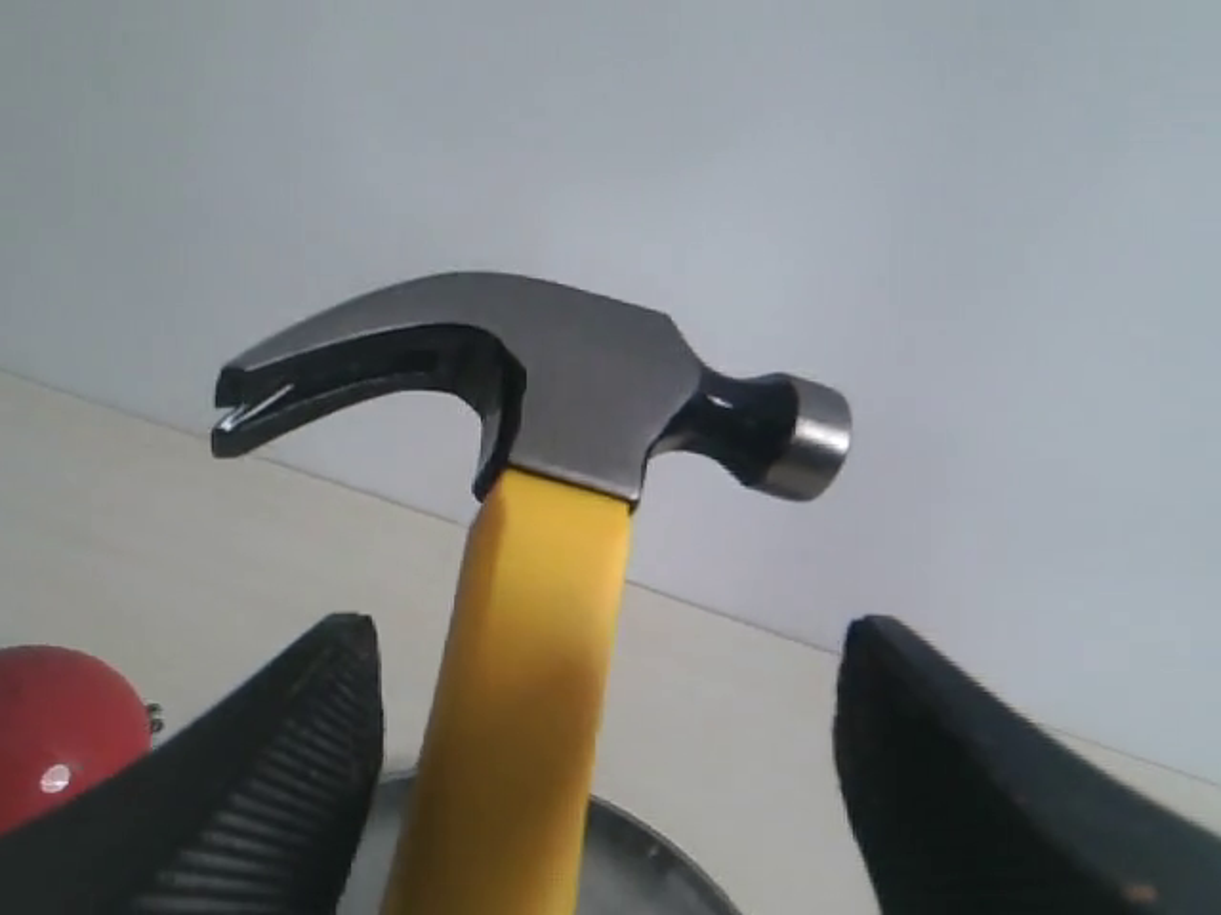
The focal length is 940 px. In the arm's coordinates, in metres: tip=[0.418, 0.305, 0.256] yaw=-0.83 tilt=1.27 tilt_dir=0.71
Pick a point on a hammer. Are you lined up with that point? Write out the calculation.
Hammer: pixel (493, 801)
Going straight down, the gripper lands at: (620, 684)
Offset right in the image ≈ -0.014 m
Offset up in the image ≈ -0.020 m
Image right, in the arm's axes = (cos(yaw), sin(yaw)) = (cos(-0.83), sin(-0.83)) = (0.675, -0.738)
Image up, in the arm's axes = (-sin(yaw), cos(yaw)) = (0.738, 0.675)
Move = offset right × image right + offset up × image up = -0.014 × (0.675, -0.738) + (-0.020) × (0.738, 0.675) = (-0.024, -0.003) m
New position = tip + move = (0.418, 0.305) + (-0.024, -0.003) = (0.394, 0.302) m
Length of the move = √((-0.024)² + (-0.003)²) = 0.024 m
Lined up (within 0.02 m)? 0.024 ≥ 0.02, so no
